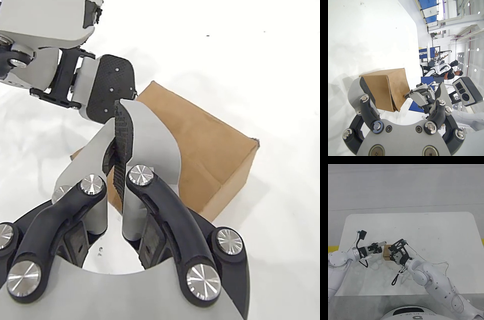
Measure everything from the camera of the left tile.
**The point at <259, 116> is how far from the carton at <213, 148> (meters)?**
about 0.10 m

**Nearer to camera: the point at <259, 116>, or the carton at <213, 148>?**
the carton at <213, 148>

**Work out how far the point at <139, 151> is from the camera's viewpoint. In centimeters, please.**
about 10 cm

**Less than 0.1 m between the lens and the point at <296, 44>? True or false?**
false

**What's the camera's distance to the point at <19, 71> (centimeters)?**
about 13 cm

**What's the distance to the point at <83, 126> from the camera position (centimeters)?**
about 26 cm

